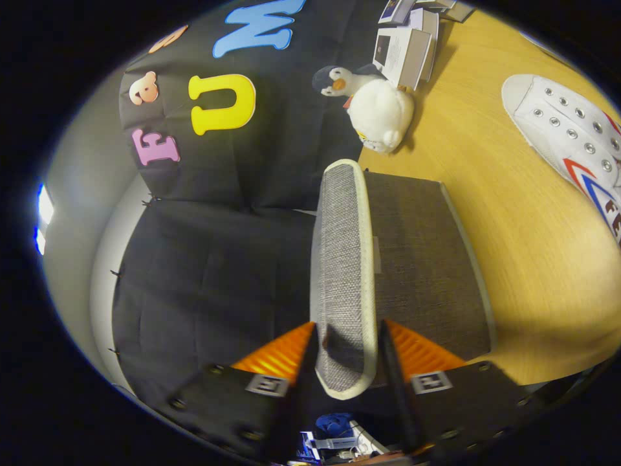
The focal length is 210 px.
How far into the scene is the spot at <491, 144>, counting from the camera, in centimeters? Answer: 15.9
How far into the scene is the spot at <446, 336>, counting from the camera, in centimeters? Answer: 13.3
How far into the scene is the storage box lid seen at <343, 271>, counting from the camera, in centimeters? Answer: 13.9
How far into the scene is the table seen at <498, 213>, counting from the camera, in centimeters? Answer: 16.4
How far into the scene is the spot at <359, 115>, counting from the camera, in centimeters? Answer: 36.7
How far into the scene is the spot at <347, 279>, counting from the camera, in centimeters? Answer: 13.4
